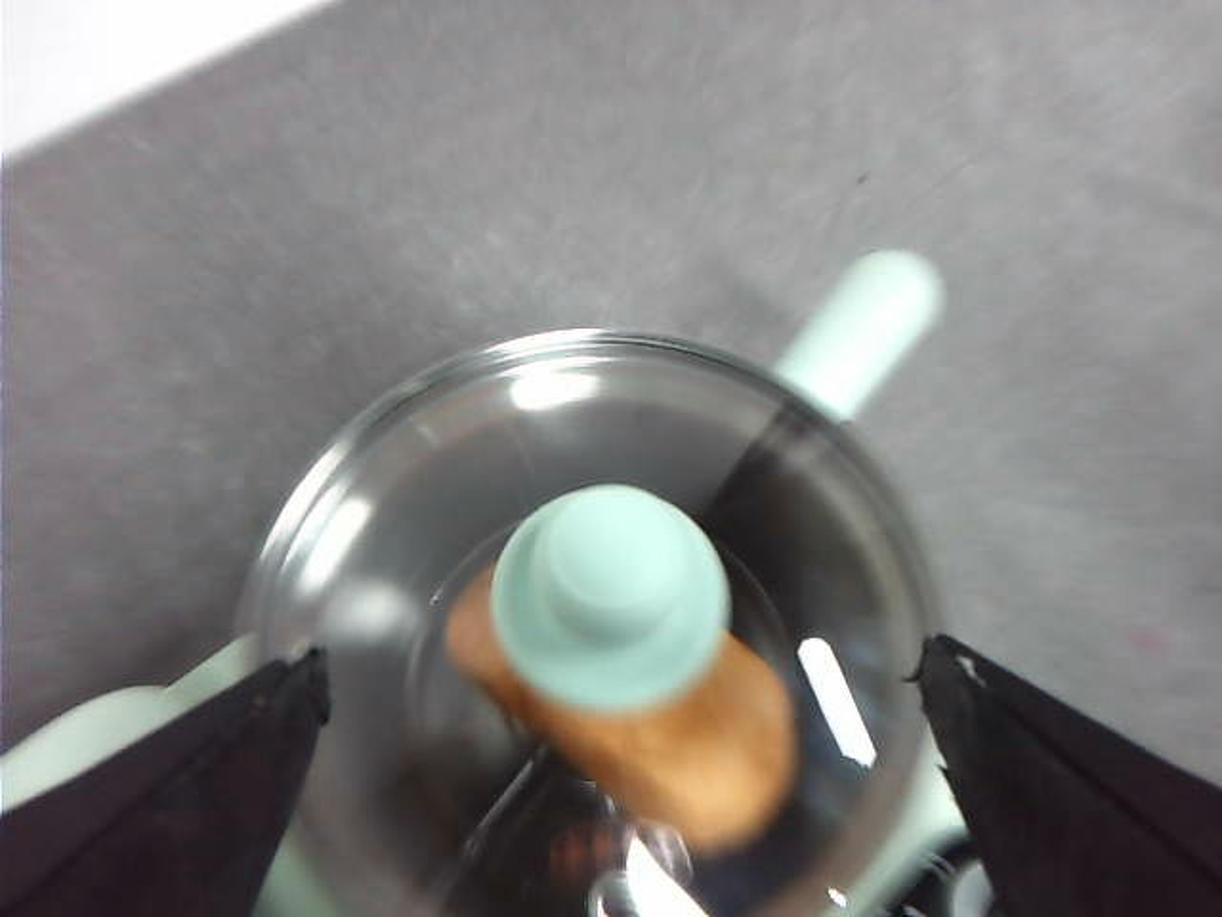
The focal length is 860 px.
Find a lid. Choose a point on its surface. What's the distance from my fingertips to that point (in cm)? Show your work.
Where the fingertips would meet: pixel (632, 667), depth ≈ 12.3 cm
Lid: pixel (608, 421), depth ≈ 24.1 cm
Forward = object depth − fingertip depth = 24.1 − 12.3 = 11.8 cm
Right of the fingertips ≈ -0.6 cm
Down from the fingertips ≈ -4.0 cm
Distance = √(forward² + right² + down²) = √(11.8² + (-0.6)² + (-4.0)²) = 12.5 cm
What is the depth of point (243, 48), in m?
0.480
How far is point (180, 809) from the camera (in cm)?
9.0
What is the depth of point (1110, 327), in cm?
42.4
